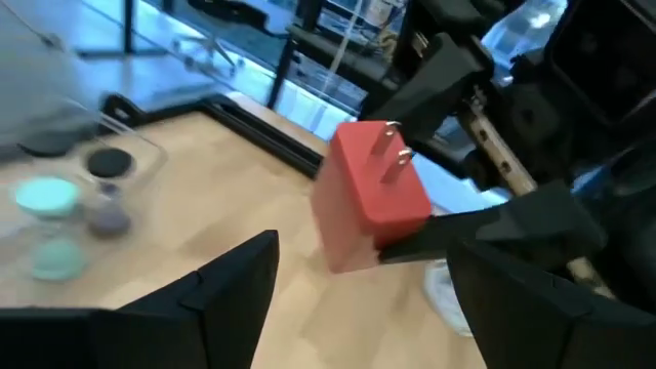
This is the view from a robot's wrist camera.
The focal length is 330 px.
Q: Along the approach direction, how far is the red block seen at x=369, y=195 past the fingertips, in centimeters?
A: 1.4cm
